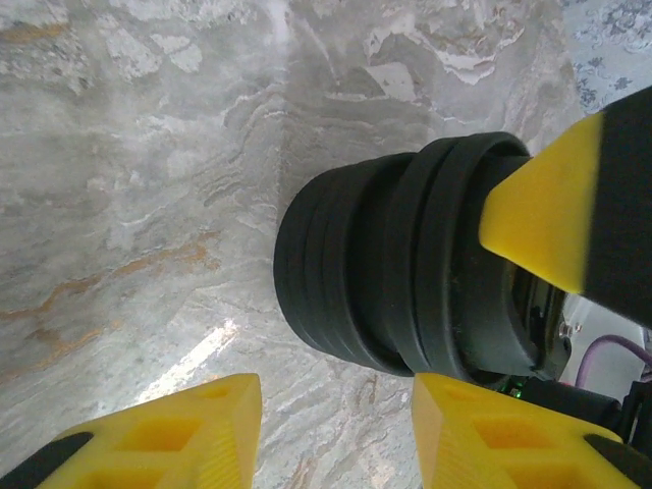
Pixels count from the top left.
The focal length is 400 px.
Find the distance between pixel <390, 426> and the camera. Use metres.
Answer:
Approximately 0.216m.
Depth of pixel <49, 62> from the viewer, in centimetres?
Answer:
11.5cm or so.
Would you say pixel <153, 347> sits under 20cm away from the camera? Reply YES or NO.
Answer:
YES
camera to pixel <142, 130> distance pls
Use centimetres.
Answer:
Close to 13.1cm.
